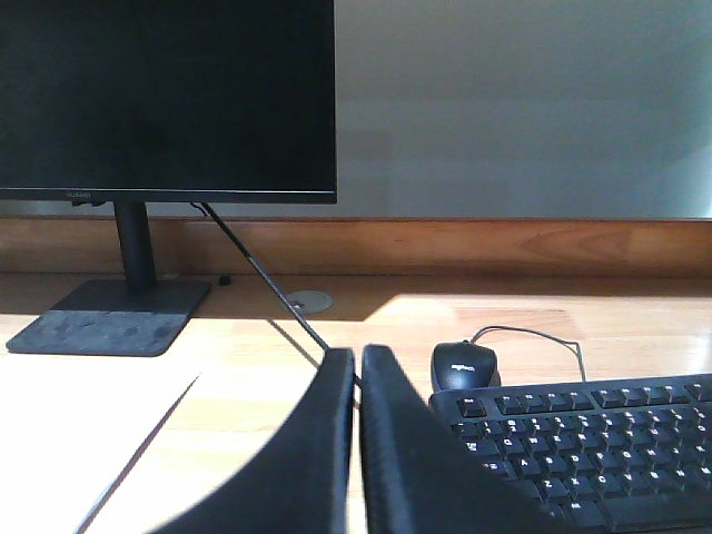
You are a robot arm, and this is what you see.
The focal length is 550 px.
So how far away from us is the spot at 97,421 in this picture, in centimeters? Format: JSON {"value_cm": 47.1}
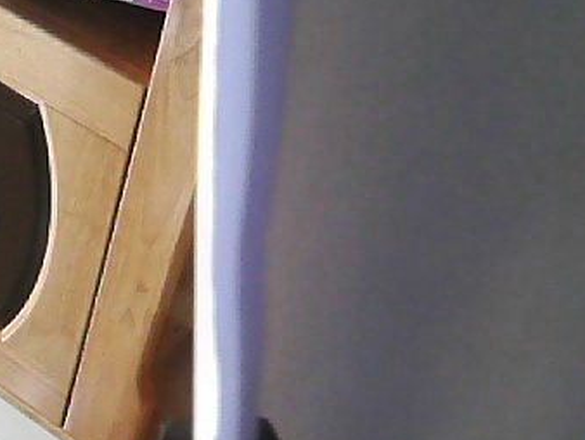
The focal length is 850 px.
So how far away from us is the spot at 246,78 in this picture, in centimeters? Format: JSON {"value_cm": 17.2}
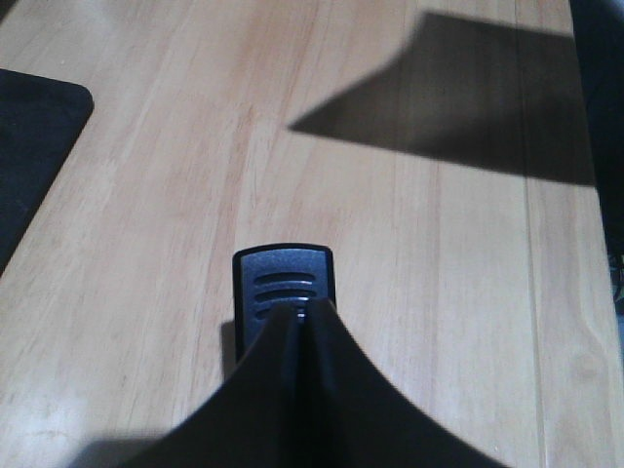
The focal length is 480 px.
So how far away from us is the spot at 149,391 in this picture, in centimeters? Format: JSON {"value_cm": 22.3}
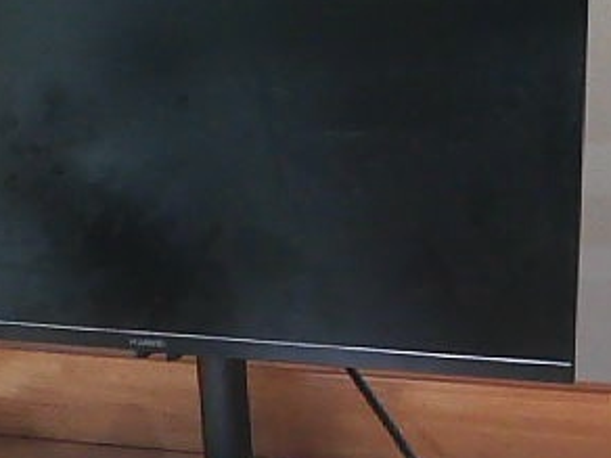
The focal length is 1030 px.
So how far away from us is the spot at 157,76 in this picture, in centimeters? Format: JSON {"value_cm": 63.5}
